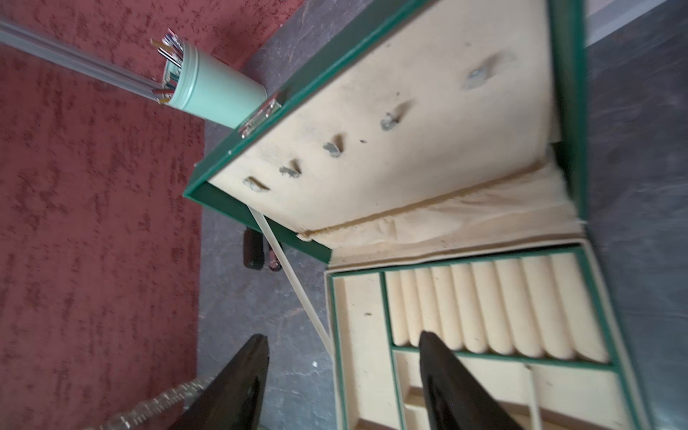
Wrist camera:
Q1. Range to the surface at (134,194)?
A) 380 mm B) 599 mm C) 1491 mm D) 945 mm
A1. B) 599 mm

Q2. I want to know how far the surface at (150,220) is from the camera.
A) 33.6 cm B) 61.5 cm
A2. B) 61.5 cm

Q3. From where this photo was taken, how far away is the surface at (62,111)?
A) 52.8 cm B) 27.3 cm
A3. A) 52.8 cm

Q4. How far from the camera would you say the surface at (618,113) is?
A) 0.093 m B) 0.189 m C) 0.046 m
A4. B) 0.189 m

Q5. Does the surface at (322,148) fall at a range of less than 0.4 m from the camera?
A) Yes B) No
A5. A) Yes

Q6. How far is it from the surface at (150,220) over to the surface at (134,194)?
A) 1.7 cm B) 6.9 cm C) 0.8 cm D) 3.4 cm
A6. B) 6.9 cm

